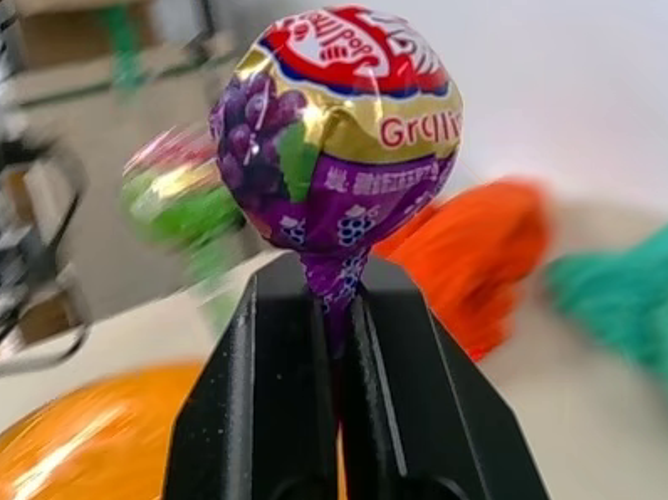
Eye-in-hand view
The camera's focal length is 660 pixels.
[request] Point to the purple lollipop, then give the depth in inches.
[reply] (339, 130), 2.8 in
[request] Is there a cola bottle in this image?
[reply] Nope
